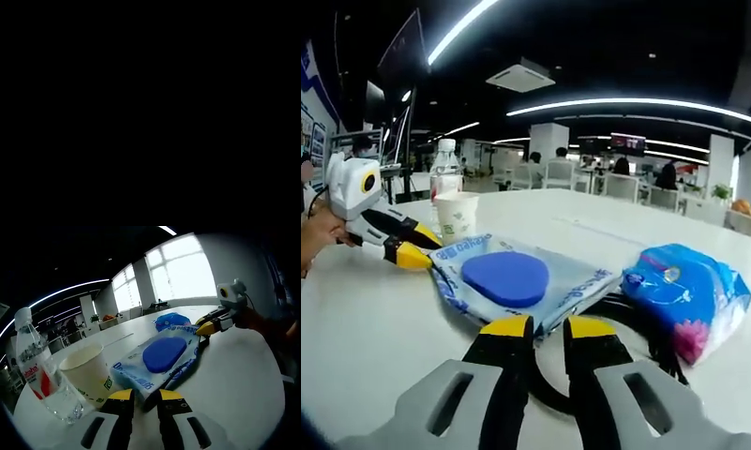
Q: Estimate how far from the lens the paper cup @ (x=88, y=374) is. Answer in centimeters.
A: 9
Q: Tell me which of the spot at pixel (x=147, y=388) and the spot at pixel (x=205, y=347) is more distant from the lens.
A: spot at pixel (x=205, y=347)
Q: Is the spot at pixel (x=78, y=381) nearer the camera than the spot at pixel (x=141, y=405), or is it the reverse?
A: spot at pixel (x=78, y=381)
